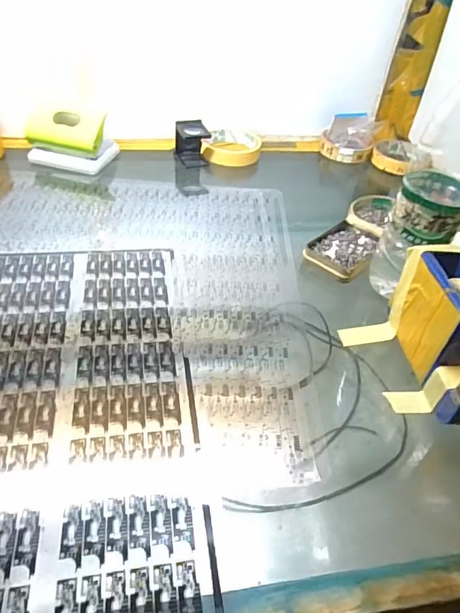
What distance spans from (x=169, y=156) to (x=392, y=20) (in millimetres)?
384

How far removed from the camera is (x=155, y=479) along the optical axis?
295 millimetres

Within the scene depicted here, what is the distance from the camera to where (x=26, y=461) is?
0.972 ft

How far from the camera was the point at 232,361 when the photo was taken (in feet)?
1.241

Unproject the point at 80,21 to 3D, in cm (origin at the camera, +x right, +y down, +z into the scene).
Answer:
(-23.3, -44.3, 70.8)

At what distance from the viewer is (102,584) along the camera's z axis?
0.815 feet

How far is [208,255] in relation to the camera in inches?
19.13

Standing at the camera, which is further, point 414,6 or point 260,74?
point 260,74

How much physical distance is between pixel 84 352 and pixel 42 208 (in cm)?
24.0

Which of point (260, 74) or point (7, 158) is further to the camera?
point (260, 74)

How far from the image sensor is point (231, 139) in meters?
0.714

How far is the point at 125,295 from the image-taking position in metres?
0.427

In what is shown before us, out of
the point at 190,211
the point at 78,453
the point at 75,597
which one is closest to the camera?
the point at 75,597

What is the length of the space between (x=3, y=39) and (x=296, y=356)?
0.632m

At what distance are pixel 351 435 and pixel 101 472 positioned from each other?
32.9 centimetres

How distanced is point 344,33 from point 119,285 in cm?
55.8

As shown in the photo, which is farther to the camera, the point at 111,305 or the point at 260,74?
the point at 260,74

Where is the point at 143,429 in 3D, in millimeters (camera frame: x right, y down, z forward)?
(-61, 87, 322)

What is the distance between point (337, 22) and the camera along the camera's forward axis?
697 mm

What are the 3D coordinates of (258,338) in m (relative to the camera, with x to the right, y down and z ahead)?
(0.025, 0.028, 0.399)

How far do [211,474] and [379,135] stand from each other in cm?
64.6

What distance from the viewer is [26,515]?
10.67 inches

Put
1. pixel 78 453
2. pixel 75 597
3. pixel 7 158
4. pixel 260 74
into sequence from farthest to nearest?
pixel 260 74 → pixel 7 158 → pixel 78 453 → pixel 75 597
